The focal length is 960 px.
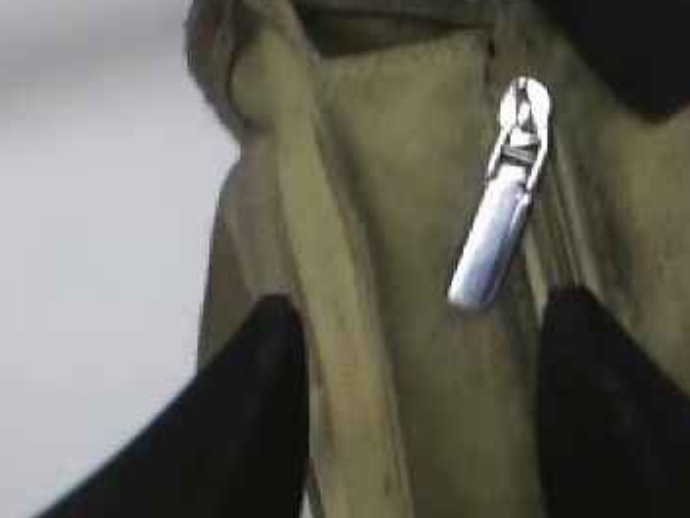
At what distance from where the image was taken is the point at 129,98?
0.36 m

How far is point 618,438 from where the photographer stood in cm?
8.5

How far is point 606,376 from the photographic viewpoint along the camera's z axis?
94 mm

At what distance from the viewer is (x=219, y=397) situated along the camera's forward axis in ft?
0.31

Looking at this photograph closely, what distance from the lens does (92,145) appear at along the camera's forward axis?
353mm
